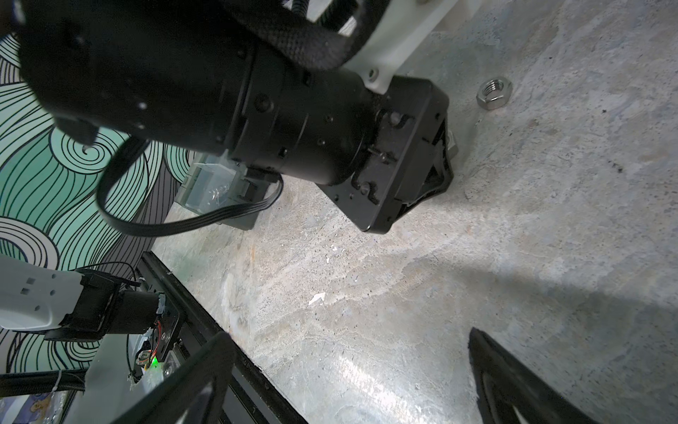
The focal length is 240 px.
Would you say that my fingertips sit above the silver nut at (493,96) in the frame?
No.
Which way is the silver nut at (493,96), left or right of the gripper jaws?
Right.
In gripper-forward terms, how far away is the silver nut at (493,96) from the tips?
13.9 cm.
